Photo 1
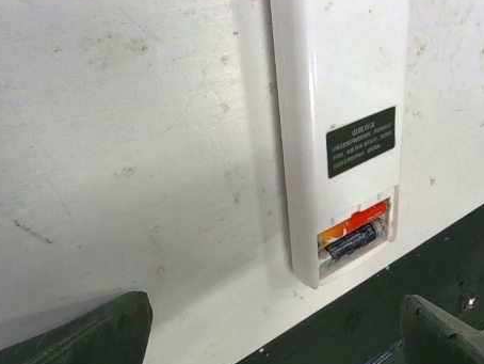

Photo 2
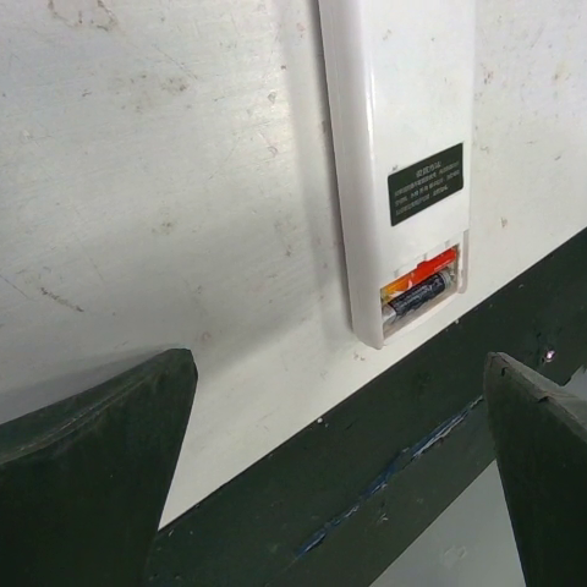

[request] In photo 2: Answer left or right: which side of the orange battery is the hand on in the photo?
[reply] Left
